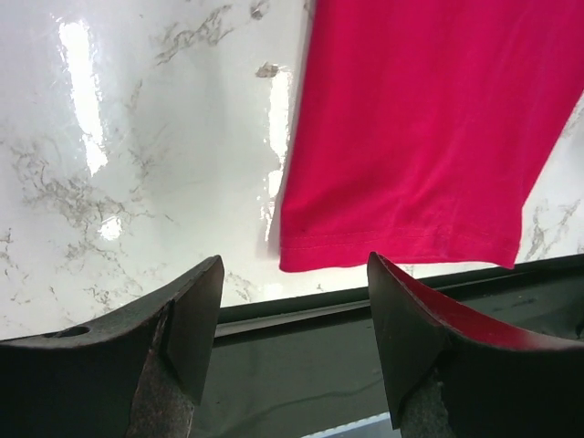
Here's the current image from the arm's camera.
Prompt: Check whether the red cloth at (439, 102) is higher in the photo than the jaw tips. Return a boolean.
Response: True

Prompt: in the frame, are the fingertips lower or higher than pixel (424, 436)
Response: Higher

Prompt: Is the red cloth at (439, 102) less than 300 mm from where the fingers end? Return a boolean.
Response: True

